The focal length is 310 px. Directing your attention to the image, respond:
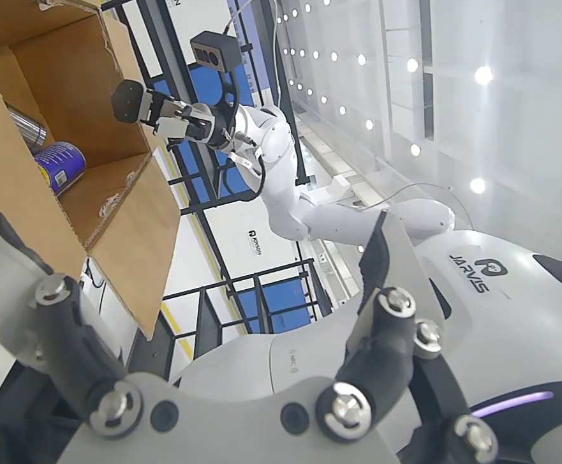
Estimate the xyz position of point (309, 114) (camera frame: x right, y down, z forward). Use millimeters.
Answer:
(683, -2794, 7237)

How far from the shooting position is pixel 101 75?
417mm

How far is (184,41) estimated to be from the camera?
8.330ft

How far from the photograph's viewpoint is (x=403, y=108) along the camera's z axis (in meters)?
5.734

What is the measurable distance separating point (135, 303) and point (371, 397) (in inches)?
11.51

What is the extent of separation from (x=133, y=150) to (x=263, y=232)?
3154 millimetres

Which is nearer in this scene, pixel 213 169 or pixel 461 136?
pixel 213 169

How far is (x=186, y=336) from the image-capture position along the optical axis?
2069mm

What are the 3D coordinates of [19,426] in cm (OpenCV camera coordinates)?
(-6.4, 4.9, 6.8)

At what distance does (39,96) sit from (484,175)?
237.37 inches

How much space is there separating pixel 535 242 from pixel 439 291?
5.716 metres

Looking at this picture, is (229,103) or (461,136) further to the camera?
(461,136)

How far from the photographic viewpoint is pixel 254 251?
3764mm

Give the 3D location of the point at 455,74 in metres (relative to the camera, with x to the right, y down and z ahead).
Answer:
(2.693, -2.405, 4.809)

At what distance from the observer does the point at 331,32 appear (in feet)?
19.853

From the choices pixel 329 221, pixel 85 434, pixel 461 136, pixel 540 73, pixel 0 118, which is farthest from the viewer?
pixel 461 136

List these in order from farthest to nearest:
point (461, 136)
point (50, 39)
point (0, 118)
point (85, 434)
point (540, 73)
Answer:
point (461, 136) > point (540, 73) > point (50, 39) > point (0, 118) > point (85, 434)

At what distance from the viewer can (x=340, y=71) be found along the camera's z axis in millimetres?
6373

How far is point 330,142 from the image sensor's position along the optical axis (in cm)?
716.1

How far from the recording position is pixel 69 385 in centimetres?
6.1

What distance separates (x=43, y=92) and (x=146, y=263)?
0.344 m

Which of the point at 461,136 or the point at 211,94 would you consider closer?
the point at 211,94

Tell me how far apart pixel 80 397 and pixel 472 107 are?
5.946 meters
